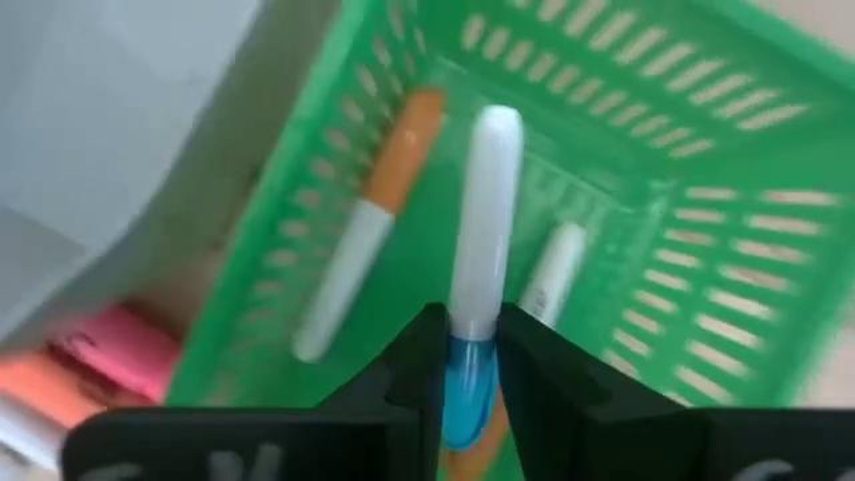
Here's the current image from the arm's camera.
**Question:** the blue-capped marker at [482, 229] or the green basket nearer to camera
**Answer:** blue-capped marker

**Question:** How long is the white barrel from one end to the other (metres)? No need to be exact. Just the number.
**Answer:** 0.05

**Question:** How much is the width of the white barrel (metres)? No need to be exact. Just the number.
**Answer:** 0.01

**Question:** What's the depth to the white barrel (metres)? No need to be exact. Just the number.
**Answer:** 0.09

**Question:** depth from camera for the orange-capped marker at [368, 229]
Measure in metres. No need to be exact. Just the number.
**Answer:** 0.12

